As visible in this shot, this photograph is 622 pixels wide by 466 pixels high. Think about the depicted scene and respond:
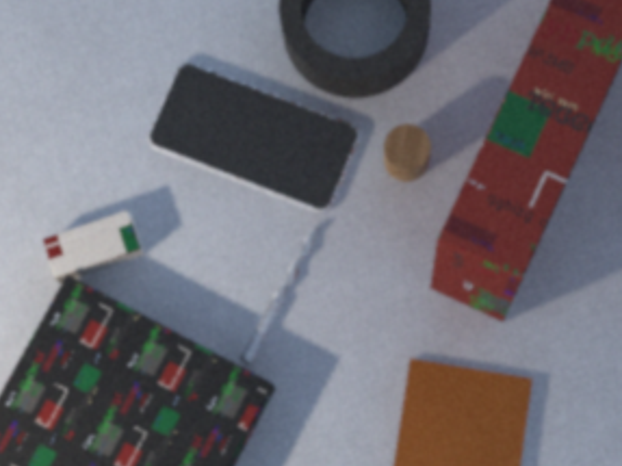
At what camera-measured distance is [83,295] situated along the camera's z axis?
1.216m

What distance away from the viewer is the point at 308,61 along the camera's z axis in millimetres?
1227

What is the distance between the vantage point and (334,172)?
125.1cm

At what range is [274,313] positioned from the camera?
1.232 m

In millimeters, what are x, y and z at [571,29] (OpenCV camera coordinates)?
(162, -127, 1090)

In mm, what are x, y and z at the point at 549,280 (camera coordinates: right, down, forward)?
(168, 33, 1238)

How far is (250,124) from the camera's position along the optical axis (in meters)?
1.261

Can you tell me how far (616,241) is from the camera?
1.241 metres

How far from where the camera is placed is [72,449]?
3.918 ft

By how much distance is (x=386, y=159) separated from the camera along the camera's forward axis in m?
1.226

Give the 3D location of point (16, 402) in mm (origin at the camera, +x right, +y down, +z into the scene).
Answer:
(-203, 117, 1202)

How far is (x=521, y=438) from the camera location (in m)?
1.209
